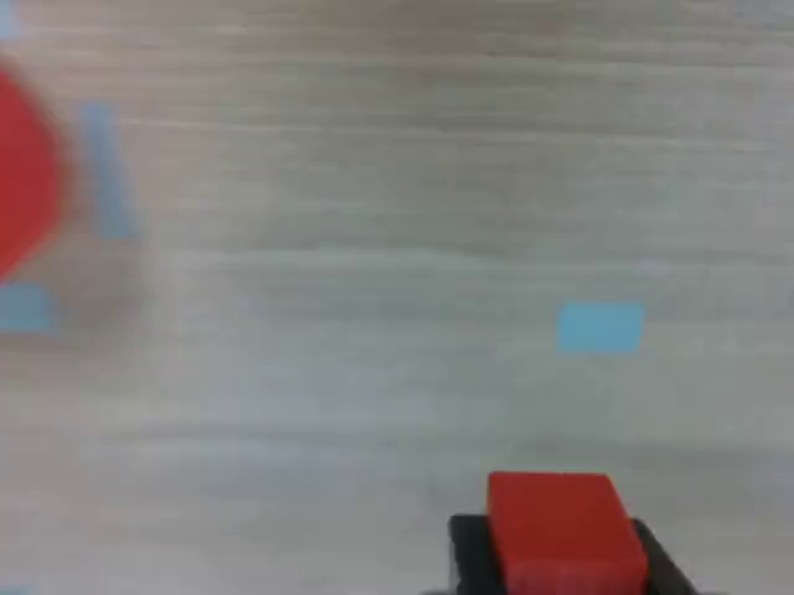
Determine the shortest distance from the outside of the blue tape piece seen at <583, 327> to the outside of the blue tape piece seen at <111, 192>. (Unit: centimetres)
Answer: 14.1 cm
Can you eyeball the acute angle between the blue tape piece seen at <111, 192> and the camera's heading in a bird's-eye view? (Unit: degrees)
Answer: 3 degrees
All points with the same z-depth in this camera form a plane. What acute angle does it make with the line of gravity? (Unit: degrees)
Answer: 60 degrees
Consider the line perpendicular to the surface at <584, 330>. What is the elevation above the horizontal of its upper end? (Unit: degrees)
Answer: 90 degrees
